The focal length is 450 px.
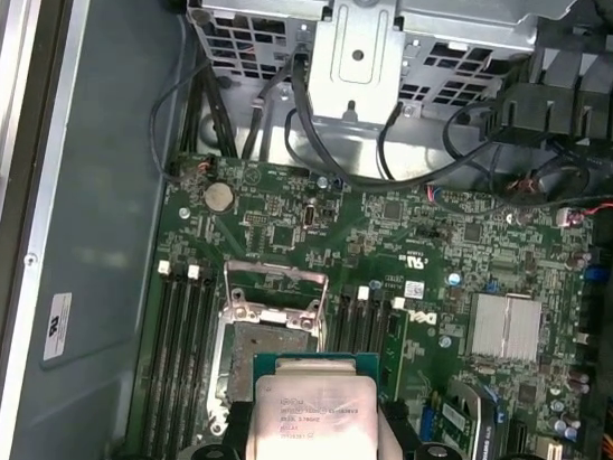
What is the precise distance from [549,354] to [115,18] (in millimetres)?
334

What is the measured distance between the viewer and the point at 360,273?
313mm

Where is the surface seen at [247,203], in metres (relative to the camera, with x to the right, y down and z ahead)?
(-0.042, -0.019, 0.317)

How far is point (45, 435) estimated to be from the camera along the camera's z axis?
20.1cm

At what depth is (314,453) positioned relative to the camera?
0.148m

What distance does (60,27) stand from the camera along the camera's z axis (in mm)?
171

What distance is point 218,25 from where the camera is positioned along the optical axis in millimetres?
264

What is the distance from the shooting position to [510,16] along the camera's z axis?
0.246 m

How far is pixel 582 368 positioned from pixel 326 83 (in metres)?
0.261

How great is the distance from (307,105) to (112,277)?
0.486 ft

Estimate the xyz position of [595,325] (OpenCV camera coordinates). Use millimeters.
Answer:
(196, 65, 302)

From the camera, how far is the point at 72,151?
0.187 m

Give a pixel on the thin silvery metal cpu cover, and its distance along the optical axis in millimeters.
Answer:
[275, 291], 310 millimeters

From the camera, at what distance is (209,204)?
1.017 ft

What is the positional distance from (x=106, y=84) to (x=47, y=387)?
0.474 ft

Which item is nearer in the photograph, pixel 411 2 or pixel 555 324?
pixel 411 2

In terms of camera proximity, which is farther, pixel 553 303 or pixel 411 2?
pixel 553 303

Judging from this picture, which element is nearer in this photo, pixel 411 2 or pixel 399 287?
pixel 411 2
